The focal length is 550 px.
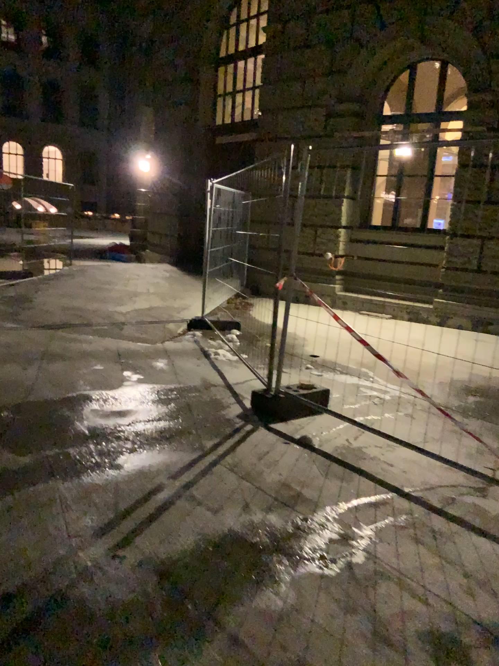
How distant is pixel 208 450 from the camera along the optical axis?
11.2ft

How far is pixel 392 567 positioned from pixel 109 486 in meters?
1.42

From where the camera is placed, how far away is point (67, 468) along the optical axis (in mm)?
3000

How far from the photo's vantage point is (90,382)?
4.53 m

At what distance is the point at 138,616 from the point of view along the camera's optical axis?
76.6 inches

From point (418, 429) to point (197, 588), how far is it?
2.48 m

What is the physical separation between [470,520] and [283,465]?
1052mm

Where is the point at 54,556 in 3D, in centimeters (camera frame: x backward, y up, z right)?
(-222, -92, -78)

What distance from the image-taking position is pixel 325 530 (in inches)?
103

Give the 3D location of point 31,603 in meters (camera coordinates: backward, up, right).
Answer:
(-1.95, -0.98, -0.77)

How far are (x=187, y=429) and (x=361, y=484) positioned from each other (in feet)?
4.03

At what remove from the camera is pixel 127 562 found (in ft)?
7.32

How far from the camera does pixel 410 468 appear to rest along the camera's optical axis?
3.41 m

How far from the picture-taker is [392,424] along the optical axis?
414cm

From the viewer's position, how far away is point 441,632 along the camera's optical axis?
199 centimetres

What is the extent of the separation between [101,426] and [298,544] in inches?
66.6

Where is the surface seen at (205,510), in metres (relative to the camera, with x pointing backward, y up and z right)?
(-2.70, -0.90, -0.21)
